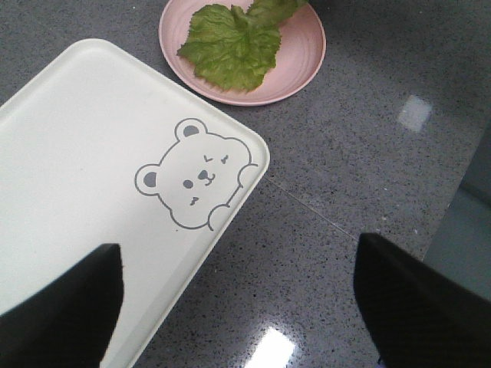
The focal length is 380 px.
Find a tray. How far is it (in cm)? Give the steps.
Pixel: (115, 156)
Edge pixels: (38, 290), (169, 80)
Apparent size = sqrt((169 - 38)^2 + (290 - 80)^2) = 248 px
Physical size: about 25.0 cm
Distance from the camera = focal length * physical size / apparent size = 380 * 25.0 / 248 = 38.3 cm
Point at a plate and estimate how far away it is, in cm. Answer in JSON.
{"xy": [301, 54], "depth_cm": 47.1}
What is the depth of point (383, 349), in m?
0.10
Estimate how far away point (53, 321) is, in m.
0.08
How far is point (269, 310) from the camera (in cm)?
35.7
